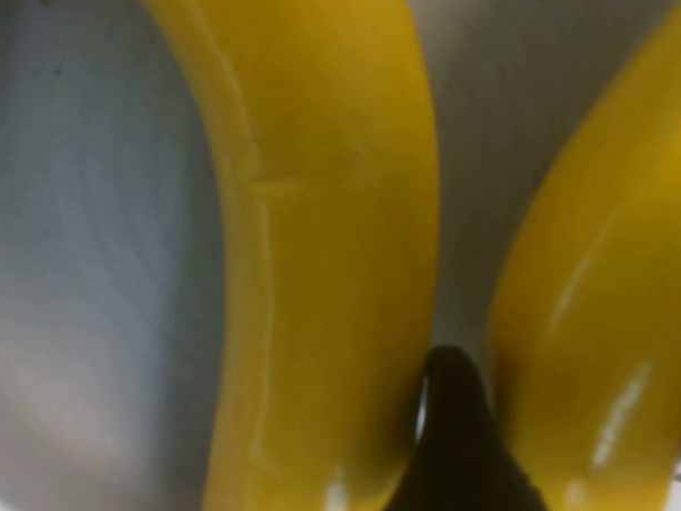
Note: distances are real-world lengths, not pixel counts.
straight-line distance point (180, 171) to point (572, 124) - 0.079 meters
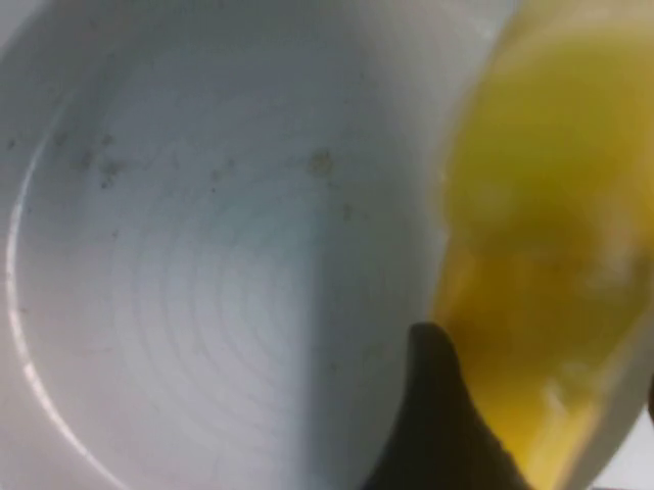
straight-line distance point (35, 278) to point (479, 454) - 0.122 meters
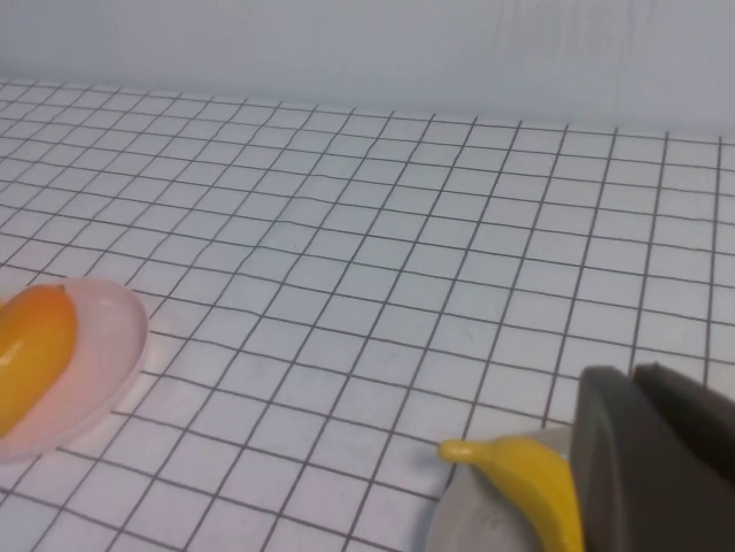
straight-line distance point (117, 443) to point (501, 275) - 0.326 meters
